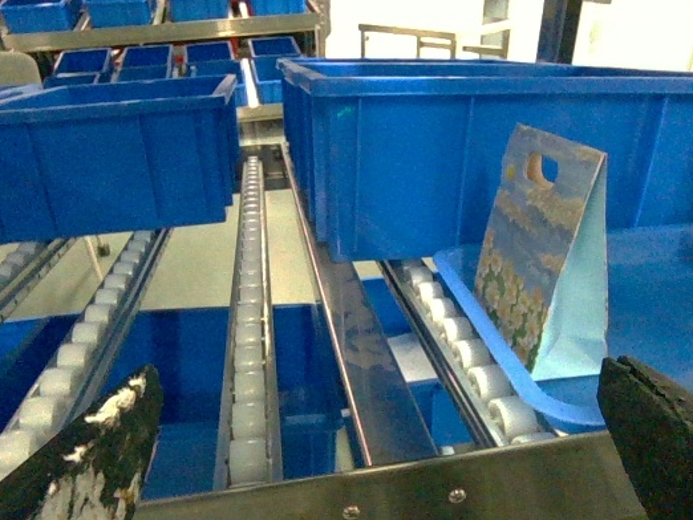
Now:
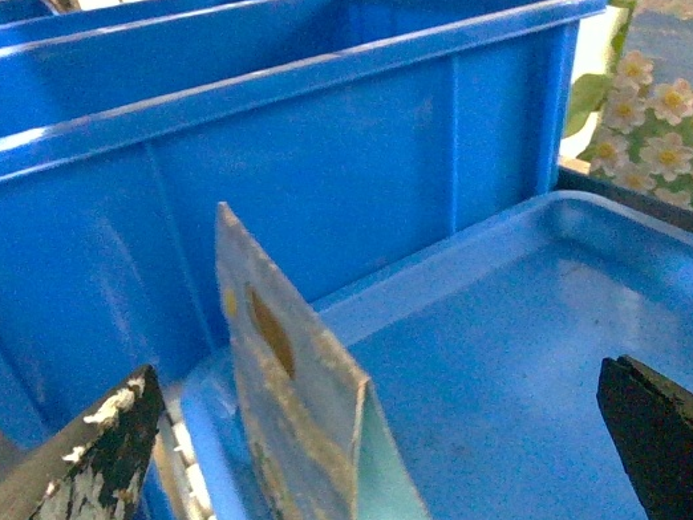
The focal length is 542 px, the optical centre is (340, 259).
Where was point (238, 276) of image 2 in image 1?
[529, 150]
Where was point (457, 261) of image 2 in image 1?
[634, 242]
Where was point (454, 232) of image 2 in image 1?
[636, 225]
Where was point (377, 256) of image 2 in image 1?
hidden
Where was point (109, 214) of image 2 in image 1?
[439, 132]
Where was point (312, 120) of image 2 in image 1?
[563, 113]
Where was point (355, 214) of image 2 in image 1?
hidden
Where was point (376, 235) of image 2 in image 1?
hidden
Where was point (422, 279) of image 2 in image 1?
hidden
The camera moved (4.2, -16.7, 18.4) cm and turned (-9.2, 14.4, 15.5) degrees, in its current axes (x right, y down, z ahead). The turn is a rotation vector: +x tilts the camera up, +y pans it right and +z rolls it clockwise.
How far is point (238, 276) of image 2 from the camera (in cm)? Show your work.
Match in image 1: (529, 150)
Lens distortion: small
Without the rotation = (529, 150) rotated by (9.2, -14.4, -15.5) degrees = (346, 34)
Parallax in y = 34 - 276 = -242 px
Pixels from centre = 34 - 259 = -225 px
Depth = (focal length × move down - pixels from centre × move ahead) / parallax = (542 × (-16.7) - (-225) × 18.4) / (-242) = (-9051.4 - (-4140)) / (-242) = -4911.4 / (-242) = 20.3 cm
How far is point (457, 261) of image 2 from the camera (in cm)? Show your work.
Match in image 1: (634, 242)
Lens distortion: small
Without the rotation = (634, 242) rotated by (9.2, -14.4, -15.5) degrees = (458, 104)
Parallax in y = 104 - 261 = -157 px
Pixels from centre = 104 - 259 = -155 px
Depth = (focal length × move down - pixels from centre × move ahead) / parallax = (542 × (-16.7) - (-155) × 18.4) / (-157) = (-9051.4 - (-2852)) / (-157) = -6199.4 / (-157) = 39.5 cm
